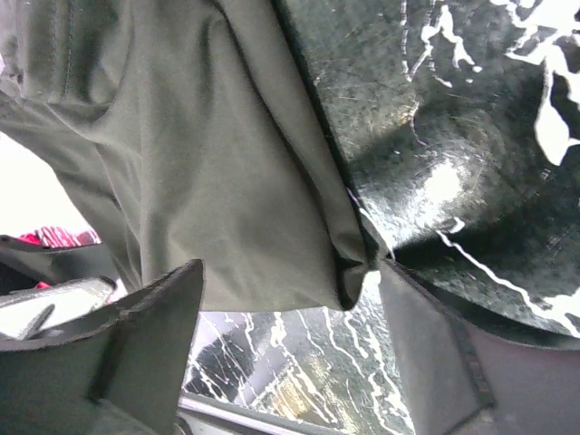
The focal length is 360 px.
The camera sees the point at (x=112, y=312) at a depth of 4 inches.
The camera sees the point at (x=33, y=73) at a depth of 6 inches.
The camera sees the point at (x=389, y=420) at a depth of 8 inches.
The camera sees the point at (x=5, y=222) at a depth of 25 inches.
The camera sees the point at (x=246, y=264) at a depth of 7 inches.
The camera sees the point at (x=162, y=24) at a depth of 5 inches.
